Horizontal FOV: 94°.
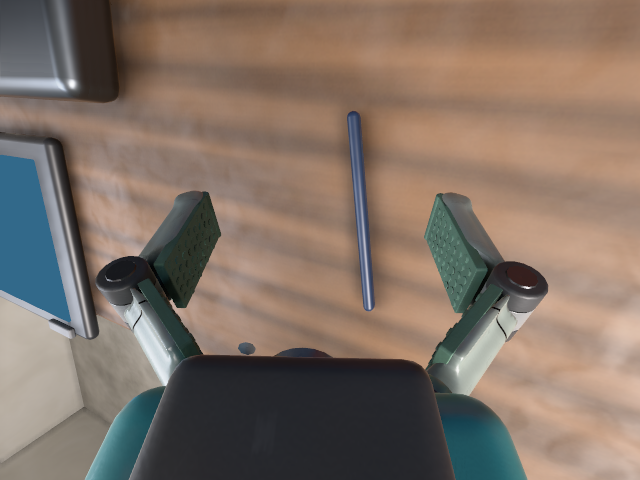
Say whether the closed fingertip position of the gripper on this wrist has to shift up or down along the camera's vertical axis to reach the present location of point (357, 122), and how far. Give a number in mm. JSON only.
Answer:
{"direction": "up", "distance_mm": 62}

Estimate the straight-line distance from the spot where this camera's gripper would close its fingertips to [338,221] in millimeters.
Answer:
87

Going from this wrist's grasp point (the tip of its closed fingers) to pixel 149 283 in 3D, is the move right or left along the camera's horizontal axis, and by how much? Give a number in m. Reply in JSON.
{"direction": "left", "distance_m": 0.052}

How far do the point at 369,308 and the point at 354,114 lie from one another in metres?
0.13

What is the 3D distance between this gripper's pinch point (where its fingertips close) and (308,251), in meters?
0.11

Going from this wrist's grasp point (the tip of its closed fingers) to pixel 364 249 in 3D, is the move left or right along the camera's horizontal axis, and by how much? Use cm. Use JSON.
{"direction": "right", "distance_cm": 3.0}

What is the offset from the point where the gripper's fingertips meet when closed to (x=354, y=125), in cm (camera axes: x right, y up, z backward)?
(2.1, 6.0, -5.3)

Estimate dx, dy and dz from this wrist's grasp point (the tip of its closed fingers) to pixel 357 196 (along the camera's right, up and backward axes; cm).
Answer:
(2.4, 1.7, -6.4)

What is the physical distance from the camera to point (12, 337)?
203.5 centimetres

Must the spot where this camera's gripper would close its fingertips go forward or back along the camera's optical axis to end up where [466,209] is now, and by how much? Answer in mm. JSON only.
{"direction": "back", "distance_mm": 19}

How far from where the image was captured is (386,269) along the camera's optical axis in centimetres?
21.7

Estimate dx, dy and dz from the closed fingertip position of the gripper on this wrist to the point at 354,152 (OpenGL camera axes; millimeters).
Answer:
(21, 44, -57)

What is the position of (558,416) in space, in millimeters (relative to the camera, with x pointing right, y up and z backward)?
(155, -115, -195)

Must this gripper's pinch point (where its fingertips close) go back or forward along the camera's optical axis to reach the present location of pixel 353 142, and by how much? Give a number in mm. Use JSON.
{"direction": "forward", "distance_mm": 56}

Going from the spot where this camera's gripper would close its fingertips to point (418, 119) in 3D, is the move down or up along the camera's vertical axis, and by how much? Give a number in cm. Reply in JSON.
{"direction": "up", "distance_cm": 6.2}

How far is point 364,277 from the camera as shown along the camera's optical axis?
8.41 inches

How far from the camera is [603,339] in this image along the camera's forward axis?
0.17 meters

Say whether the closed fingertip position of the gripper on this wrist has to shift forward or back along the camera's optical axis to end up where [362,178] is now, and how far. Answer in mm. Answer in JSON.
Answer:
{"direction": "forward", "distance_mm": 62}
